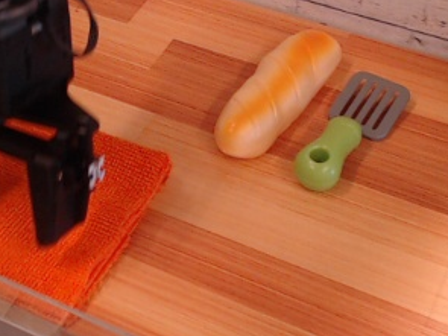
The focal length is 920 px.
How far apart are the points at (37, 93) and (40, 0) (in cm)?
4.1
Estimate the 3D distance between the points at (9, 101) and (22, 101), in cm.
0.8
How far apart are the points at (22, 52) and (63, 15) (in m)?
0.028
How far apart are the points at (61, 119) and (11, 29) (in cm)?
4.2
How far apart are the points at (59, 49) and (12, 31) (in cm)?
3.3
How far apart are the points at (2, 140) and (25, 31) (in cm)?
5.4
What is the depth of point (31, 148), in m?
0.398
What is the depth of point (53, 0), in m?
0.392
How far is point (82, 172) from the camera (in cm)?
38.5
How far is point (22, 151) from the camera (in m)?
0.403
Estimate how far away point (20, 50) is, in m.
0.384
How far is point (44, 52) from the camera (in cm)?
39.7
